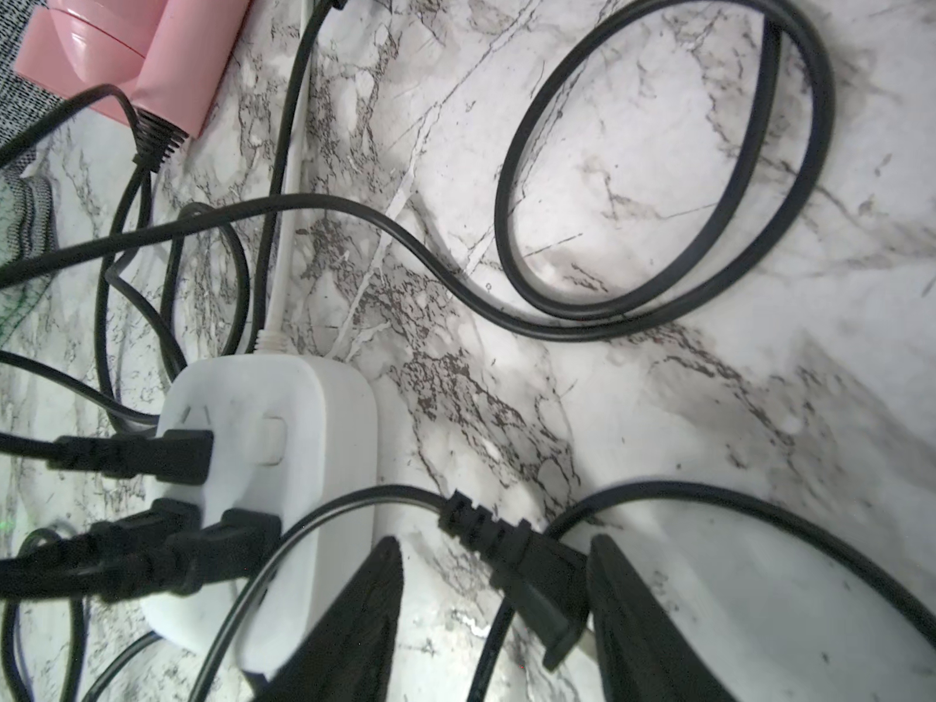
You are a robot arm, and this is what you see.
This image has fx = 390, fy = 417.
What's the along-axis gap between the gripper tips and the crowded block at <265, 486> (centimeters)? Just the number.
4
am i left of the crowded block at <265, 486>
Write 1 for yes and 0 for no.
0
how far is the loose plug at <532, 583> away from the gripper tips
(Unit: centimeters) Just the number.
1
